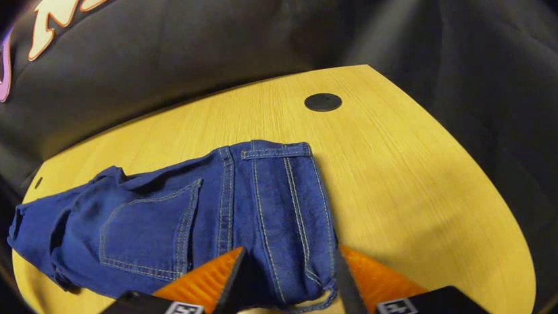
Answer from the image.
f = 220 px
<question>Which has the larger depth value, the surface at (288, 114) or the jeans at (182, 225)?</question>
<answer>The surface at (288, 114).</answer>
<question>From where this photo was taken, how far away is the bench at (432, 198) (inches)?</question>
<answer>6.6 in.</answer>
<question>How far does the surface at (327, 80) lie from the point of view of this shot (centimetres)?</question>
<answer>37.3 cm.</answer>
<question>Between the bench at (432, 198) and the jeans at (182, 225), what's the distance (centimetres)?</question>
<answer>23.4 cm.</answer>
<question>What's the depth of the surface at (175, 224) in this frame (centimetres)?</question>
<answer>17.0 cm.</answer>
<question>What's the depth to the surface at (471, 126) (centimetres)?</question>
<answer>36.5 cm.</answer>
